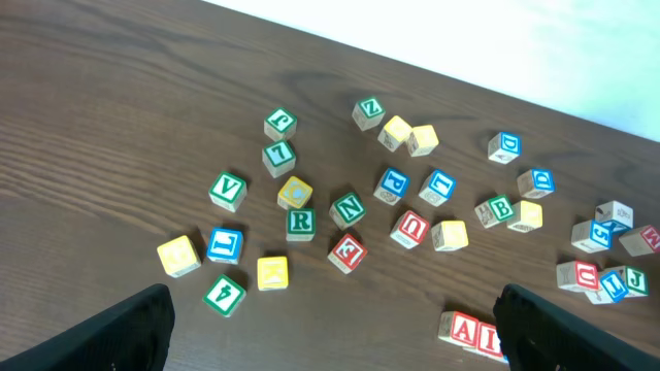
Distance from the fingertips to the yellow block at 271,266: 26 cm.
